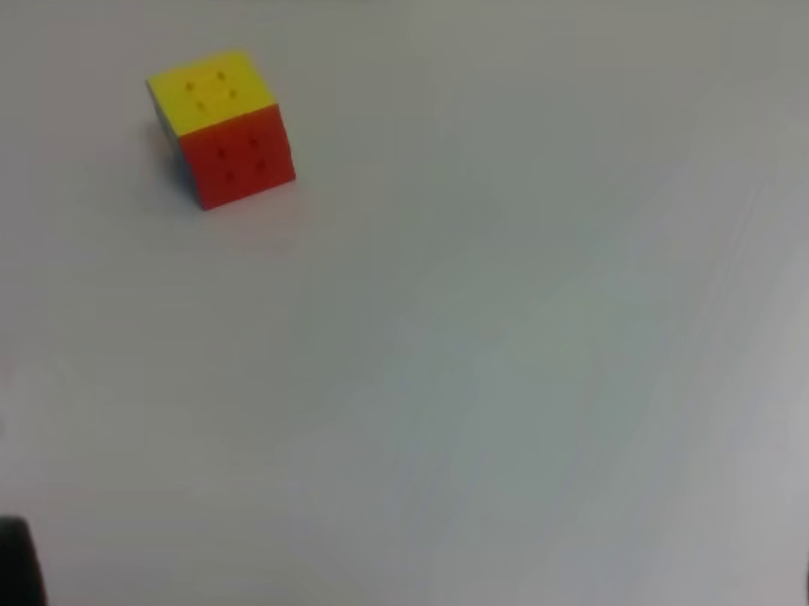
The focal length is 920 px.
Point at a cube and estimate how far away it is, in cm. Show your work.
Position in the image: (218, 113)
Edge pixels: (200, 61), (248, 195)
Span in the image = √((248 − 200)² + (195 − 61)²) = 142 px
True span ≈ 7.0 cm
Depth = focal length × true span ÷ span in the image = 920 × 7.0 ÷ 142 = 45.4 cm
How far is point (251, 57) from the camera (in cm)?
55.7
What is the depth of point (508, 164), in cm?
51.2
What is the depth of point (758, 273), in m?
0.473
